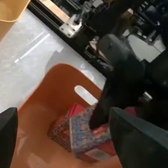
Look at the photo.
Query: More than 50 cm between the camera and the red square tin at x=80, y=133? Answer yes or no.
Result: No
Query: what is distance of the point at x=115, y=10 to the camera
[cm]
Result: 54.7
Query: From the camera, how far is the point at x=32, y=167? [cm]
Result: 32.8
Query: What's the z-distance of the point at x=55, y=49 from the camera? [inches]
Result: 23.8
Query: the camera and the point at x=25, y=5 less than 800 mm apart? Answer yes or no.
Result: Yes
